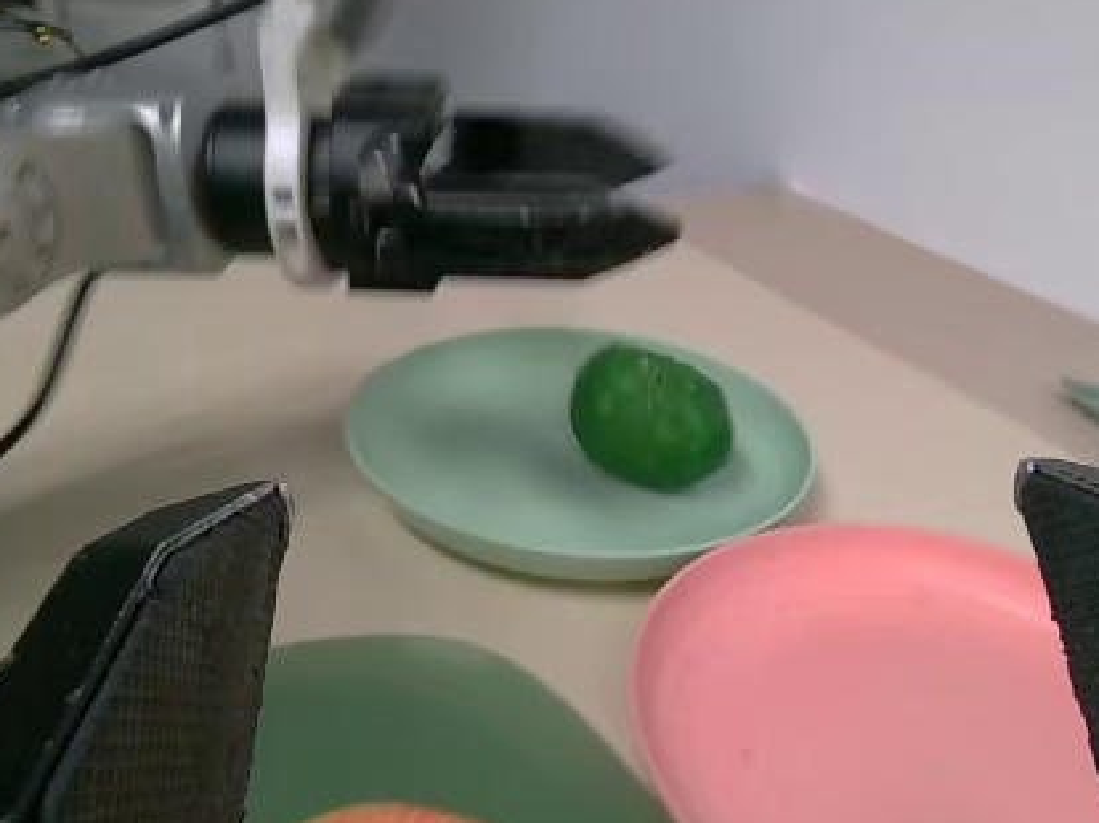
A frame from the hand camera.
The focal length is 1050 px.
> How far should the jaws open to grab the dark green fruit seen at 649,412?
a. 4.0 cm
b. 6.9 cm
b. 6.9 cm
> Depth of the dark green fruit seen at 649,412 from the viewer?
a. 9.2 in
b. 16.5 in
b. 16.5 in
